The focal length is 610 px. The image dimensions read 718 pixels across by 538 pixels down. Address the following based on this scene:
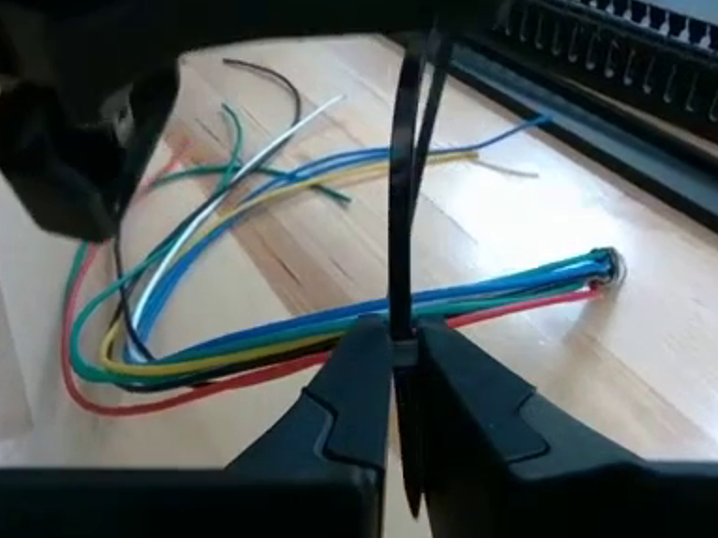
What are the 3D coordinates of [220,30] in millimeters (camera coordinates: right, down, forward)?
(-24, -42, 105)

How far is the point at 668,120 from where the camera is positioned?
0.35 m

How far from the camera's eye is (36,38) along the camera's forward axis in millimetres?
104

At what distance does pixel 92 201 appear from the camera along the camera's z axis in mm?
152

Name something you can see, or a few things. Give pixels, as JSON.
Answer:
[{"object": "thin black ziptie", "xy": [402, 190]}, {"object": "cables", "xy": [319, 330]}]

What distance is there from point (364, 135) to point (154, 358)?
0.17 m

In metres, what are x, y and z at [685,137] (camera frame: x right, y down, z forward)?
(0.185, -0.075, 0.341)

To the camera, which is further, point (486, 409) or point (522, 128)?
point (522, 128)

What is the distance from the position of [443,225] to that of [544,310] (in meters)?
0.06

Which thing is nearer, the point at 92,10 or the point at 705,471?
the point at 705,471

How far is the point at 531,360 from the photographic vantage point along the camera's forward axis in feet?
0.71

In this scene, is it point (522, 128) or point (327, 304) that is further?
point (522, 128)

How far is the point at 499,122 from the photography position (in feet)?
1.14

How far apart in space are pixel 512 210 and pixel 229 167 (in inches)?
5.42

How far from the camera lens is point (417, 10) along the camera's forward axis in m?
0.10

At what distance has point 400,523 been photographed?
171 millimetres

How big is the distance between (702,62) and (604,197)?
0.11 meters

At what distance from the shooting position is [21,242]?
249 millimetres
